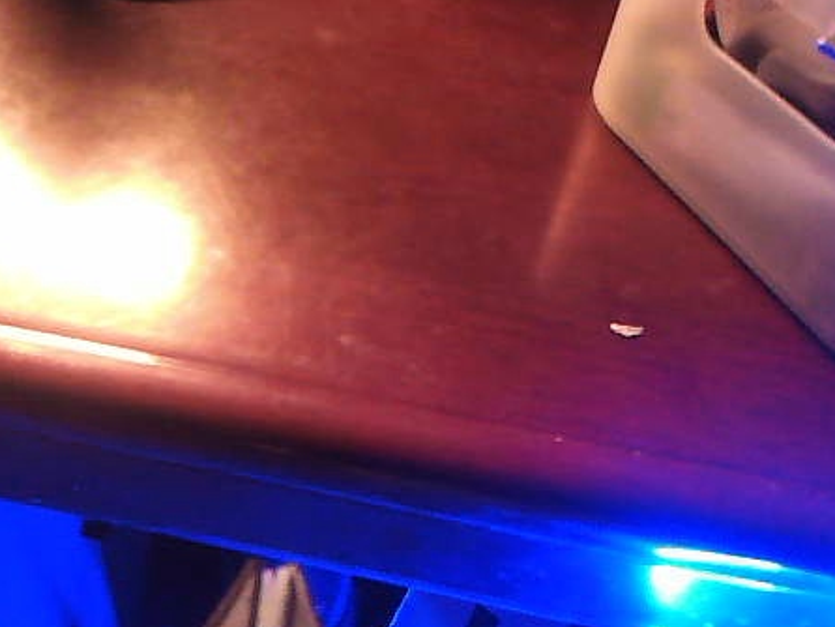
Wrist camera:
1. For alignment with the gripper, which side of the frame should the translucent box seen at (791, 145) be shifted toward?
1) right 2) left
2) left
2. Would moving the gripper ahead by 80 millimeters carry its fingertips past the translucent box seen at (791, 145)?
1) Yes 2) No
2) No
